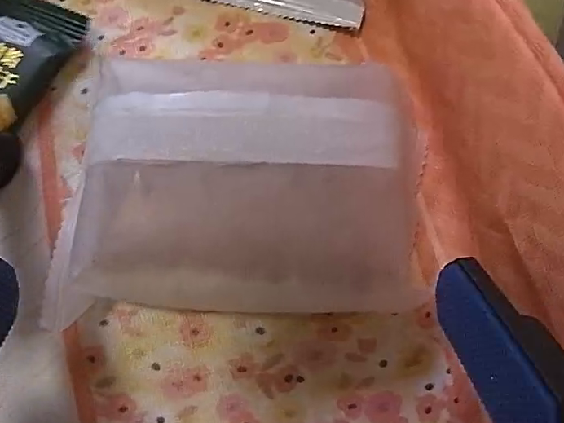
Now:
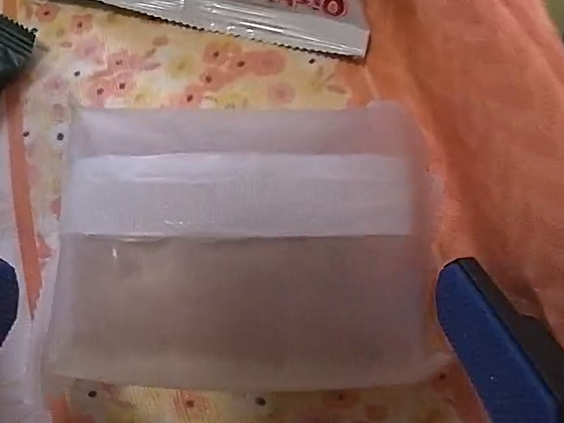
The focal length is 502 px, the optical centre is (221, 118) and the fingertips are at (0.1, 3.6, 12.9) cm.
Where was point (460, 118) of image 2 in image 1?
[441, 76]
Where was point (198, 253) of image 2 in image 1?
[211, 175]
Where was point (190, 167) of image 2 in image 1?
[206, 103]
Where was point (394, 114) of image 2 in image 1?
[384, 71]
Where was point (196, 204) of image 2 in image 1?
[211, 133]
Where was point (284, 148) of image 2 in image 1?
[288, 91]
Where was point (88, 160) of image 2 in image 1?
[116, 98]
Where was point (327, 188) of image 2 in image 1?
[325, 125]
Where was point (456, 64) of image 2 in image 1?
[437, 29]
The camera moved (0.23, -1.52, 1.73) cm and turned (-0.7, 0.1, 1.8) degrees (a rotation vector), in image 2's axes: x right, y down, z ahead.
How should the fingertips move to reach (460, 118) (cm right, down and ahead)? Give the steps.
Same point in image 1: (441, 76)
Lens distortion: too large to triangulate
Depth ≈ 11.7 cm
Right of the camera ≈ 6.1 cm
Down from the camera ≈ 0.0 cm
From the fingertips = (right, down, depth) - fingertips = (6.1, 0.0, 11.7) - (0.1, 3.6, 12.9) = (6.0, -3.6, -1.2) cm
Between the fingers? no
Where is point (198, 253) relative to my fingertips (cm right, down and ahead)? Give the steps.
Same point in image 1: (211, 175)
Lens distortion: small
With the camera's turn undone = (211, 175) rotated by (0.7, -0.1, -1.8) degrees = (212, 169)
Disparity in y = 169 - 253 = -84 px
Pixels from centre = 169 - 118 = 51 px
Depth = (focal length * move down - pixels from centre * move ahead) / disparity = (502 * (-1.52) - 51 * 1.73) / (-84) = (-763.04 - 88.23) / (-84) = -851.27 / (-84) = 10.1 cm
Right of the camera = (x - centre x) * depth / focal length = (198 - 221) * 10.1 / 502 = -0.5 cm
Down from the camera = (y - centre y) * depth / focal length = (253 - 118) * 10.1 / 502 = 2.7 cm
From the fingertips = (right, down, depth) - fingertips = (-0.5, 2.7, 10.1) - (0.1, 3.6, 12.9) = (-0.6, -0.9, -2.8) cm
Between the fingers? maybe
